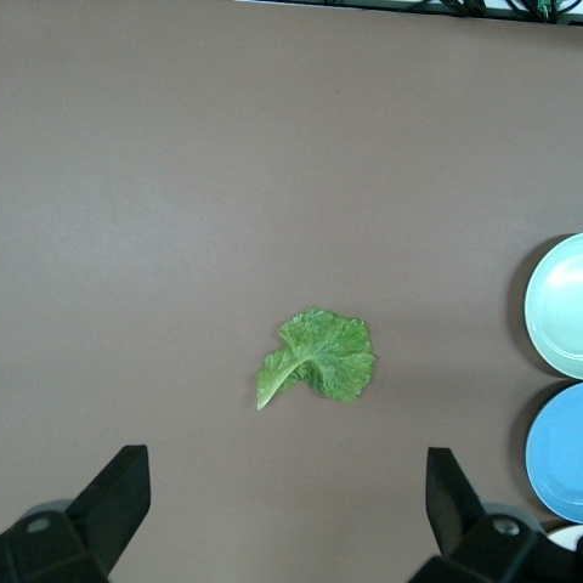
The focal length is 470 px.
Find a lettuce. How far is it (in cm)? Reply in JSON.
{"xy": [328, 351], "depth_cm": 61.9}
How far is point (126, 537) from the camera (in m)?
0.136
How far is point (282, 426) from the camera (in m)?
0.628
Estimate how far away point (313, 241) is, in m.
0.619
